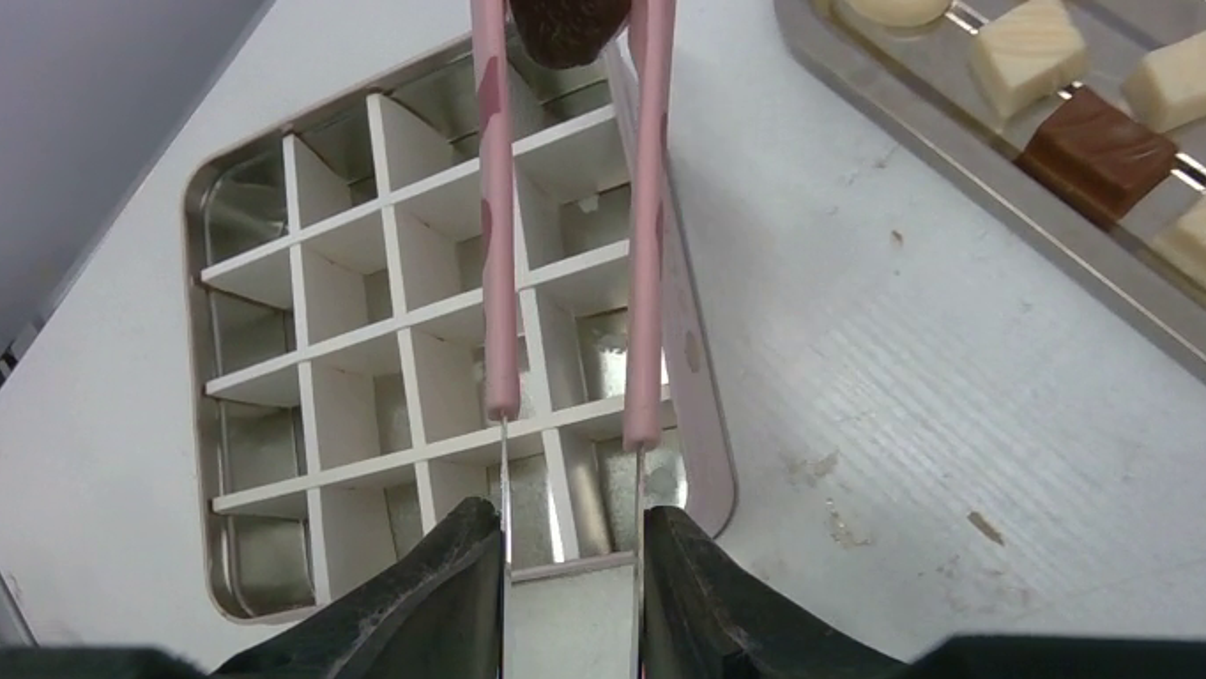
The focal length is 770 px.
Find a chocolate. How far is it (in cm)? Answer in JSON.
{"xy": [1095, 158], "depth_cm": 22.1}
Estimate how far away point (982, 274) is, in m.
0.242
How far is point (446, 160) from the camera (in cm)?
29.8
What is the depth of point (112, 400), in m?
0.387
